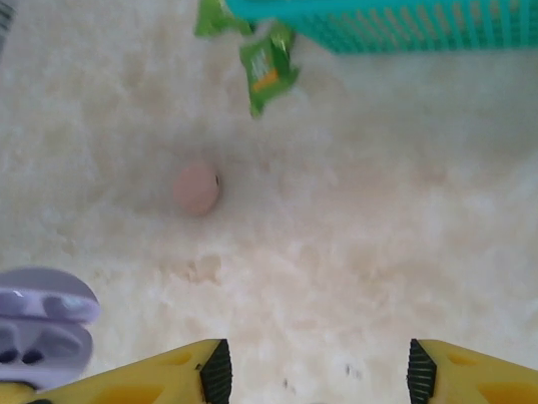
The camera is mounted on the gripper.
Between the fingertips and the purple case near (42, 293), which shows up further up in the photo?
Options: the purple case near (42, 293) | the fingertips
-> the purple case near (42, 293)
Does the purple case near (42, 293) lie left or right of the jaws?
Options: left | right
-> left
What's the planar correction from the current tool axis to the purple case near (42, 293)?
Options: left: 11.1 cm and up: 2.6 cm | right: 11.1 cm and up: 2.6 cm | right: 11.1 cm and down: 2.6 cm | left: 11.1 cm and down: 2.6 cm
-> left: 11.1 cm and down: 2.6 cm
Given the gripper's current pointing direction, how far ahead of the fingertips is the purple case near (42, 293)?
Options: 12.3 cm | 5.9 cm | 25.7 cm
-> 5.9 cm
